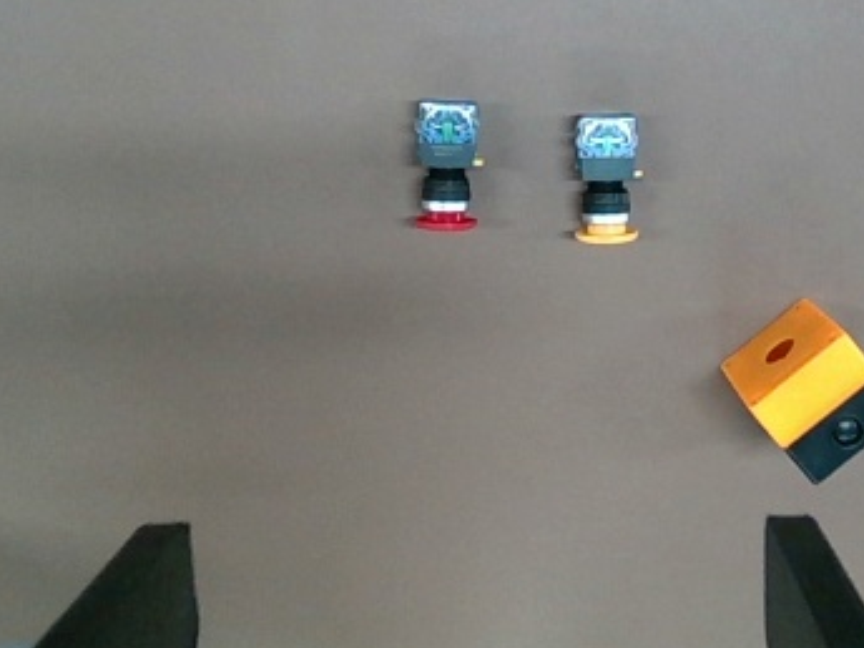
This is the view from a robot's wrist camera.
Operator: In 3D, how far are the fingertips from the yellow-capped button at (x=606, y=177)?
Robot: 0.420 m away.
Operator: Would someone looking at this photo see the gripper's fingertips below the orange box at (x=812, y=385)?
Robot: Yes.
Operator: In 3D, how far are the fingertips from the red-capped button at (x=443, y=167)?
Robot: 0.415 m away.
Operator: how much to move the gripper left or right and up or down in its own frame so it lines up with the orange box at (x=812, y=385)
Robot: Shift 0.168 m to the right and 0.101 m down.
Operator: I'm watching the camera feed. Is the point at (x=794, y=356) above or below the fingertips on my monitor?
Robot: The point at (x=794, y=356) appears above the fingertips in the photo.
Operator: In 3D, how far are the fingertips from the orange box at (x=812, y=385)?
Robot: 0.428 m away.
